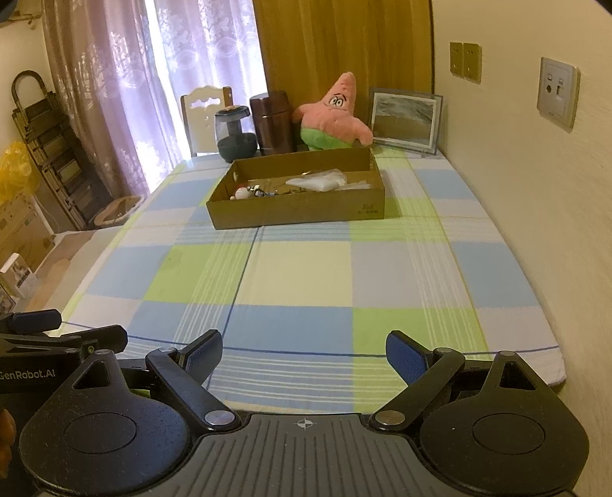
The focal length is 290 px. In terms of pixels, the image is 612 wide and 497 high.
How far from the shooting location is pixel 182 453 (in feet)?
0.14

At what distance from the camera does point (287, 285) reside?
16.87 inches

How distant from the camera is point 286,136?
31.22 inches

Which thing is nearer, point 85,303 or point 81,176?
point 85,303

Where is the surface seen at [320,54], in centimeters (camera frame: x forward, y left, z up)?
(70.0, -4.3, 56.0)

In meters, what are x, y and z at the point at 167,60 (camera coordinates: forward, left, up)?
(1.356, 0.833, 1.163)

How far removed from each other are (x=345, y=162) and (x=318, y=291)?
0.39 metres

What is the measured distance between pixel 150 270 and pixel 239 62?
1.48 meters

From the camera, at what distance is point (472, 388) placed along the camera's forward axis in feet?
0.24

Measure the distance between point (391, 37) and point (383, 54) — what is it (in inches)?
2.40

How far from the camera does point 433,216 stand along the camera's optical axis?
521 mm

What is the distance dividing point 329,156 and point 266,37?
1.396 ft

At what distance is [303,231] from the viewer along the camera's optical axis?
0.53 meters

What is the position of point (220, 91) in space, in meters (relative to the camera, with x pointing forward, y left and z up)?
(1.286, 0.433, 0.810)

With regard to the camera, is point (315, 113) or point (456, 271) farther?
point (315, 113)

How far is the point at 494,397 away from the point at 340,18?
89.0 centimetres

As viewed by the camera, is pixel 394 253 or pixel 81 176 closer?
pixel 394 253

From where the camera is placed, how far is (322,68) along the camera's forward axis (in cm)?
73.0

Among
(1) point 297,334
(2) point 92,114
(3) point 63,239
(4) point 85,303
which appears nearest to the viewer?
(1) point 297,334

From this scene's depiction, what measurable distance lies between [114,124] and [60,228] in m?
0.85

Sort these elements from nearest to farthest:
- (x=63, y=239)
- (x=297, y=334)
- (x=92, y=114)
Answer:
(x=297, y=334) < (x=63, y=239) < (x=92, y=114)

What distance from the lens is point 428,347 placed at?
316 mm

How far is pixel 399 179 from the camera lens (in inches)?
25.33
